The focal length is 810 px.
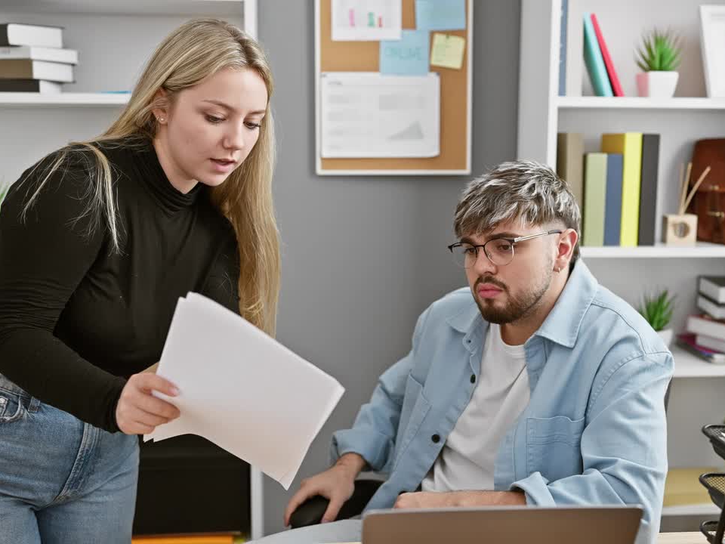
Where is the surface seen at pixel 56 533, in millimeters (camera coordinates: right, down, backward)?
(-512, 438, -1356)

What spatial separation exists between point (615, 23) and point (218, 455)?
1.82m

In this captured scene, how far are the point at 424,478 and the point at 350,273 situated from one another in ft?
3.56

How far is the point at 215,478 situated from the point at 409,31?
1479mm

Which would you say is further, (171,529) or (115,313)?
(171,529)

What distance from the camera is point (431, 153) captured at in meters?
2.54

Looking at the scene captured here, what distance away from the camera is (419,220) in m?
2.59

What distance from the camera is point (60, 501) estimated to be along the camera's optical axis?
1325mm

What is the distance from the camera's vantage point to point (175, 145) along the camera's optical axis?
1.25 metres

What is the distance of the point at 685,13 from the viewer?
2553 millimetres

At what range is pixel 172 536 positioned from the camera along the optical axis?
7.98ft

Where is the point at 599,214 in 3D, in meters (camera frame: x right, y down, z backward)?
(0.69, -0.17, -2.35)

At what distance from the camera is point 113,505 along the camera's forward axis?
141cm

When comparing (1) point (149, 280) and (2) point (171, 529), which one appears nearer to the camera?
(1) point (149, 280)

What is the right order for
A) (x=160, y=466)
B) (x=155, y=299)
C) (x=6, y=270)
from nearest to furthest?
(x=6, y=270) → (x=155, y=299) → (x=160, y=466)

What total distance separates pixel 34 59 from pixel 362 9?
0.96m

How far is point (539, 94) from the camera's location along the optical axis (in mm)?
2337

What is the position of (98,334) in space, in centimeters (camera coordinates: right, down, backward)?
(-40, 10, -124)

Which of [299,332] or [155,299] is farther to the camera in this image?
[299,332]

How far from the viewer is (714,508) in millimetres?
2466

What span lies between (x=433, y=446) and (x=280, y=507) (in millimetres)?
1204

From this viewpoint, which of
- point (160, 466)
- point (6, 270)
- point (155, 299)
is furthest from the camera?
point (160, 466)

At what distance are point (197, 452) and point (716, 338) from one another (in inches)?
63.5
